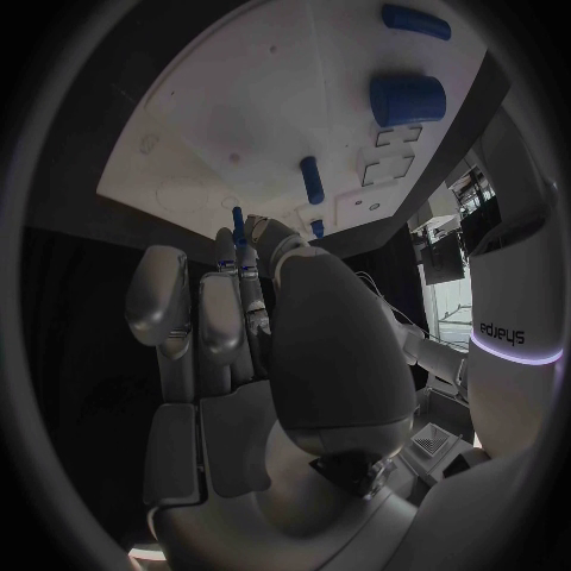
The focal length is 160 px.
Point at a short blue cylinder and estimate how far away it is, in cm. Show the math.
Location: (314, 187)
Opposite edges: (306, 157), (318, 203)
Size in the image = √((318 − 306)² + (203 − 157)²) = 48 px
Real size ≈ 4.0 cm
Distance from the camera = focal length × real size / size in the image = 160 × 4.0 / 48 = 13.3 cm
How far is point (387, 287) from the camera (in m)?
1.22
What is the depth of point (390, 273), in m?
1.21
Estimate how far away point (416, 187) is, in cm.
22.2
